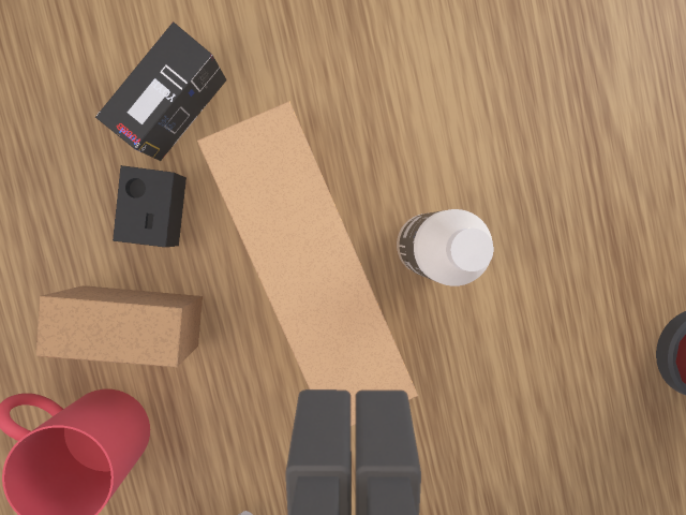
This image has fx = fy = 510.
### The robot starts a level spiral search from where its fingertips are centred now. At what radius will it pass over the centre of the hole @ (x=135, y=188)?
17.5 centimetres.

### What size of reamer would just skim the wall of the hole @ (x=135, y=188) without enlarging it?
1.7 centimetres.

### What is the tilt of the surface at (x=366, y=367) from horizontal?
0 degrees.

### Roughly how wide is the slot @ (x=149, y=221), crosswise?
0.6 centimetres.

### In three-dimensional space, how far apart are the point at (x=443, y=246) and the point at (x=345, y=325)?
10.2 centimetres.

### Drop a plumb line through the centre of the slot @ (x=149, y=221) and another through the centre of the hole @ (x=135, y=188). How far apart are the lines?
3.0 centimetres.

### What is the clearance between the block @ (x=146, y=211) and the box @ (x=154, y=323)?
4.5 centimetres.

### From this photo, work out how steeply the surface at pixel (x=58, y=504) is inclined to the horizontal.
89 degrees.

